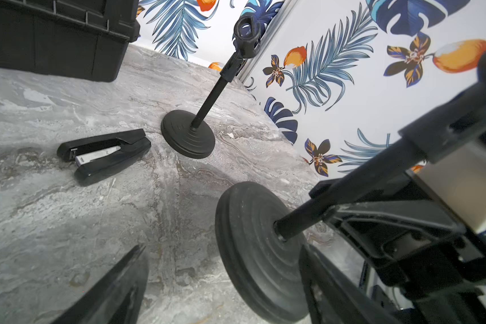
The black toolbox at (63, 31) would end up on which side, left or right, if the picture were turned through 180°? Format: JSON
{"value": "right"}
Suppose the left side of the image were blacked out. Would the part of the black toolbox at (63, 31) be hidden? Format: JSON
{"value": "yes"}
